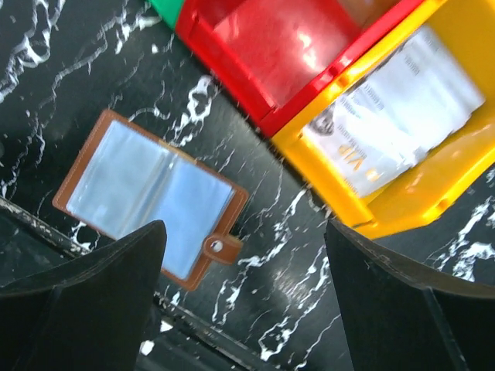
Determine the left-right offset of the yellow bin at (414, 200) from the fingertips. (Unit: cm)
13.0 right
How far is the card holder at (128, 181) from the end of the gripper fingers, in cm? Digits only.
17.0
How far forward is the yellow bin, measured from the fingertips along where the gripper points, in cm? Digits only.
6.2
